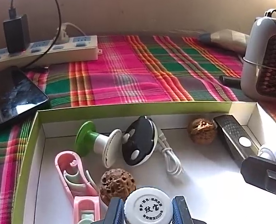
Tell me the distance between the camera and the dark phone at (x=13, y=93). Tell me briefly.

It's roughly 265 millimetres from the lens.

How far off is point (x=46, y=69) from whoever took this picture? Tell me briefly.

The depth is 342 millimetres.

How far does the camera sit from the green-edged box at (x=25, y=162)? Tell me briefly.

It's about 148 millimetres away.

